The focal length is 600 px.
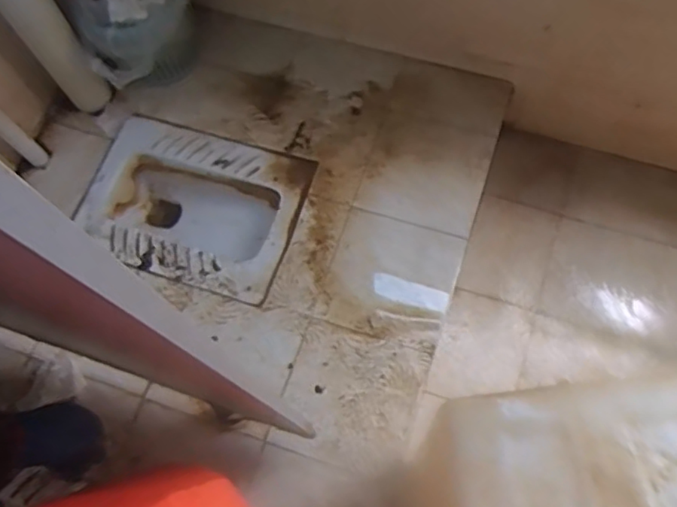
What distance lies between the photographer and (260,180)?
5.182ft

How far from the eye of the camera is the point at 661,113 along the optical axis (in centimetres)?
159.0

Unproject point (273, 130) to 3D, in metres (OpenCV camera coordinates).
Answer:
(-0.175, -0.332, 1.625)

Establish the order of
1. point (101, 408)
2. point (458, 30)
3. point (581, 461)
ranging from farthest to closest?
point (458, 30) > point (101, 408) > point (581, 461)

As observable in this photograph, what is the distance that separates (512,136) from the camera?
1.797m

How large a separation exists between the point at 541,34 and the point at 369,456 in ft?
3.594

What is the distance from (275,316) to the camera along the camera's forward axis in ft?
4.688

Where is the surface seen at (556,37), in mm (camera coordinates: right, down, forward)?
(539, -535, 1482)

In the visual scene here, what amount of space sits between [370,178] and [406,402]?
56.6 cm

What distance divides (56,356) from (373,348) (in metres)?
0.747

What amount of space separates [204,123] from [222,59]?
17.9 centimetres

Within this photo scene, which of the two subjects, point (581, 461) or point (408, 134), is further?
point (408, 134)

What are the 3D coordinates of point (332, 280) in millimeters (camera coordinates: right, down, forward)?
(-14, 67, 1460)

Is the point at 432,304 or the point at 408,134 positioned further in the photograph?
the point at 408,134

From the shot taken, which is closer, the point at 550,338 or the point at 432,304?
the point at 432,304

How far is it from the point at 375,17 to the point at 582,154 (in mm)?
721

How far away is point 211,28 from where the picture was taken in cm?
163.6

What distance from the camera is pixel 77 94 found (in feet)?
5.269

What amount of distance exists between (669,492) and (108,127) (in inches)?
60.65

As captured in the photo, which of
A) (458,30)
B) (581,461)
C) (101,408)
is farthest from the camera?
(458,30)

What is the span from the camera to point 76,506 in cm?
52.2

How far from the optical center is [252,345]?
1408mm

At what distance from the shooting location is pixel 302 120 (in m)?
1.619
